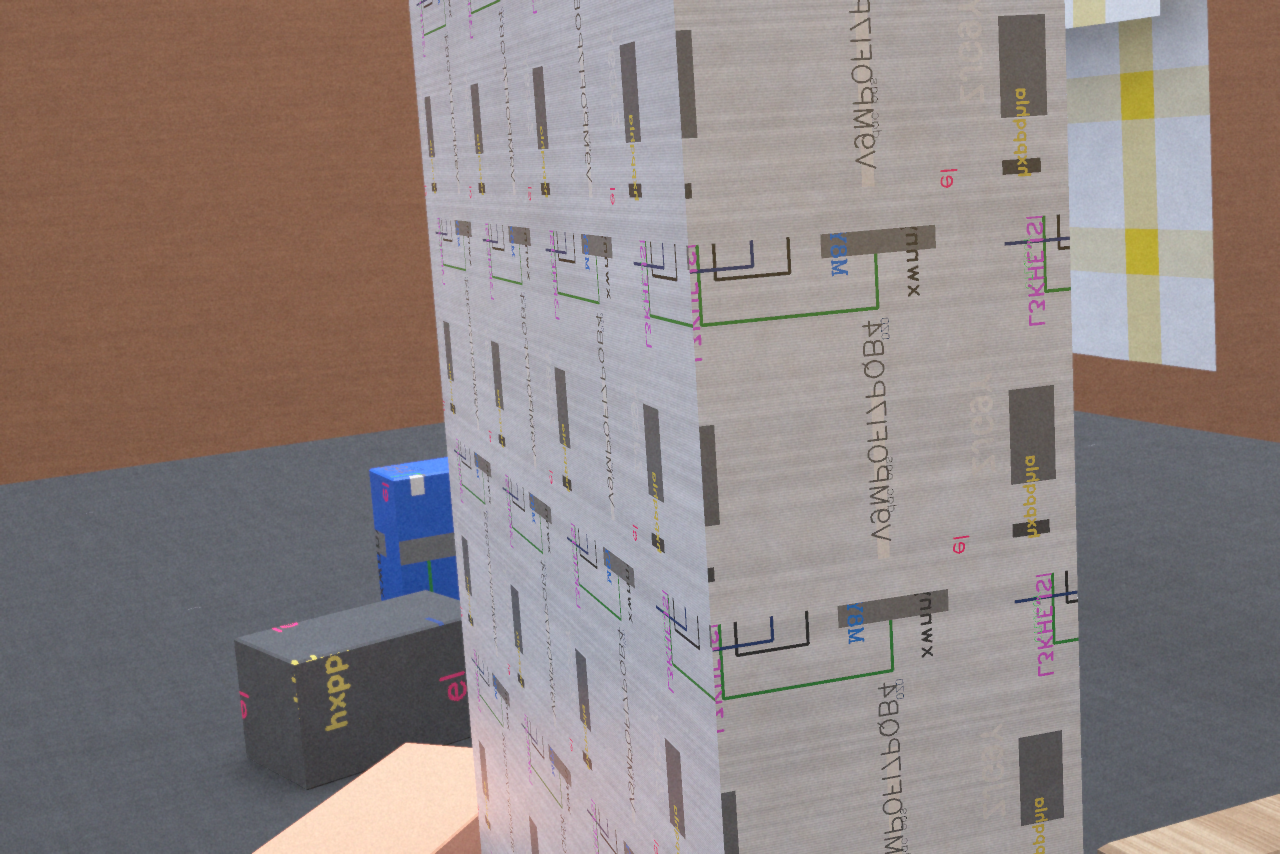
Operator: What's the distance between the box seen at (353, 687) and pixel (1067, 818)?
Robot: Approx. 0.334 metres
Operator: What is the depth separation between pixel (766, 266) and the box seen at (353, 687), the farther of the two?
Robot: Approx. 0.321 metres
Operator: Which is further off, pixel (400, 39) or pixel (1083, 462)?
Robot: Pixel (400, 39)
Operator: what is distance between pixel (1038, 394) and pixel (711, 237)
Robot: Approx. 0.055 metres
